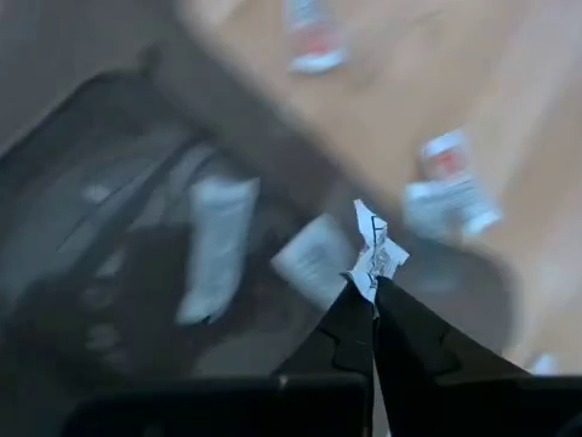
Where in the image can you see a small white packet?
[372,253]

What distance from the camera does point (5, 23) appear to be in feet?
0.56

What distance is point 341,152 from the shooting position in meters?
0.21

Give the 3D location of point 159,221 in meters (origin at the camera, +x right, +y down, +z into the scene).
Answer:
(-0.057, 0.001, 0.179)

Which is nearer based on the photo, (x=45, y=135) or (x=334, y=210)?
(x=45, y=135)

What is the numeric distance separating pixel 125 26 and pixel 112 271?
109 mm

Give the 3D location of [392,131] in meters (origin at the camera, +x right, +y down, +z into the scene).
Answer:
(0.058, -0.049, 0.218)

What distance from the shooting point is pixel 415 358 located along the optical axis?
0.06 meters

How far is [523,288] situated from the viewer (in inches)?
9.26

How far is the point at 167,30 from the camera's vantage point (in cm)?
18.8

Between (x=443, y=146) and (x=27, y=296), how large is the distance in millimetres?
215

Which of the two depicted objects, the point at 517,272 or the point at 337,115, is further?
the point at 517,272

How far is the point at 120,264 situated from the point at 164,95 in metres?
0.08

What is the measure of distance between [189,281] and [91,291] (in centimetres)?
3.8

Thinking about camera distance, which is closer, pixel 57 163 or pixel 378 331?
pixel 378 331

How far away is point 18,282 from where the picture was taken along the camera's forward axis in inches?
6.41

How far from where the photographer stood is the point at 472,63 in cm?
23.9

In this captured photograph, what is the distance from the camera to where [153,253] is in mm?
177
